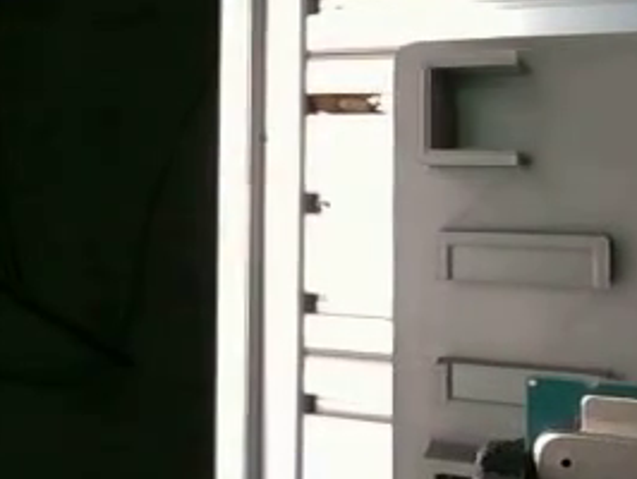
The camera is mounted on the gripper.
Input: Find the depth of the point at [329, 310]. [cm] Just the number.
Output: 35.9
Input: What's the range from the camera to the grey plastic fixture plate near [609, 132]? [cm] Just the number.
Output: 33.0
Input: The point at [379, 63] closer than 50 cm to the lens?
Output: Yes
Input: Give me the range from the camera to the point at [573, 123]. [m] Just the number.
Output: 0.332
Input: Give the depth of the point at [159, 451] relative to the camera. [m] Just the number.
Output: 1.208
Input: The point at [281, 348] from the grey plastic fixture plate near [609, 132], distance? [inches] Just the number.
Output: 5.4
